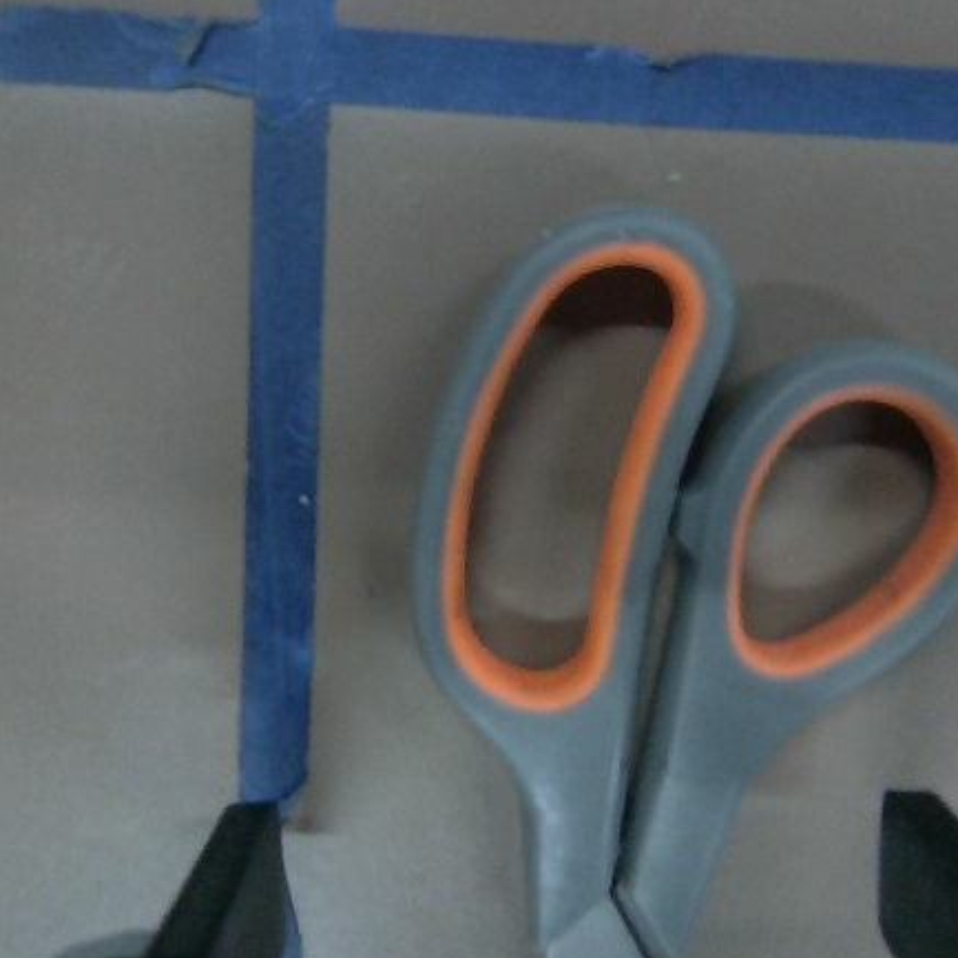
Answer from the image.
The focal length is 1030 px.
Measure the gap from the fingertips to the handle at (737, 693).
3.7 cm
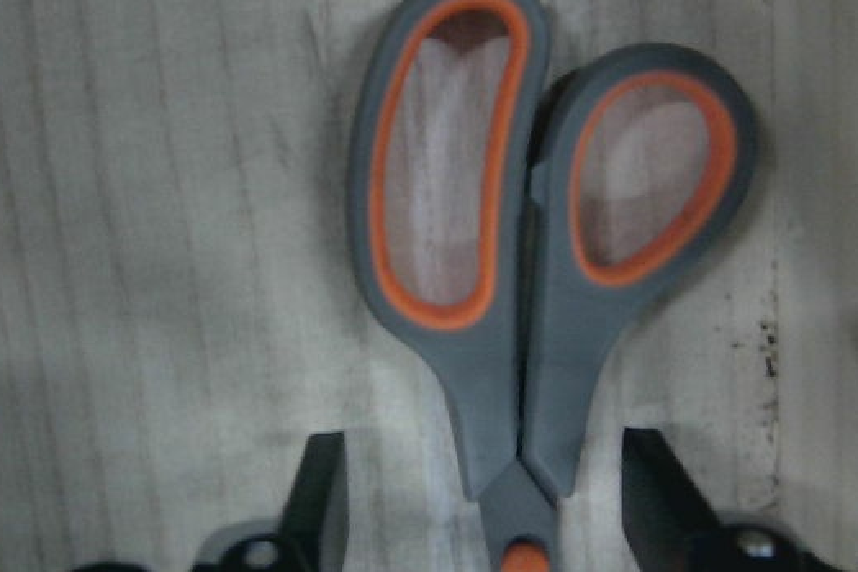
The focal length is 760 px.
Measure the gap from the fingertips to the handle at (467, 336).
3.2 cm
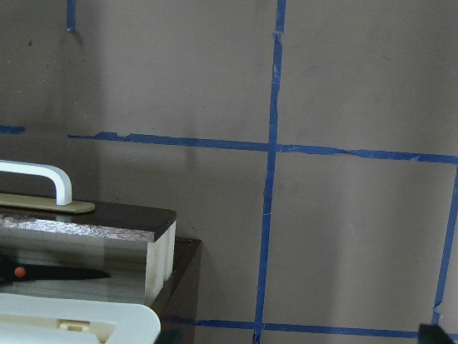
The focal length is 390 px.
Measure the gap from the fingertips to the handle.
30.2 cm
